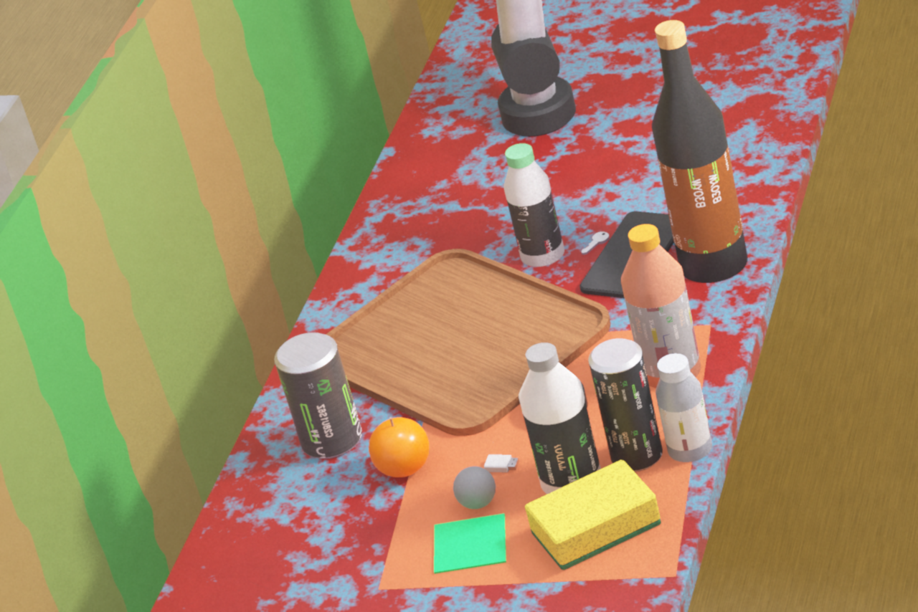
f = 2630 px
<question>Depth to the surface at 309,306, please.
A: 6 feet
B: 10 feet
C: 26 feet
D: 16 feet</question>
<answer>B</answer>
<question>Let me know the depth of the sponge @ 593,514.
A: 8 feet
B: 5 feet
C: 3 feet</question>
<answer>A</answer>
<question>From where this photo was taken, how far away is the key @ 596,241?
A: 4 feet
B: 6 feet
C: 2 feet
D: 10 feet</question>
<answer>D</answer>
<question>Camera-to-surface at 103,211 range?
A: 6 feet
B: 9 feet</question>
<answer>B</answer>
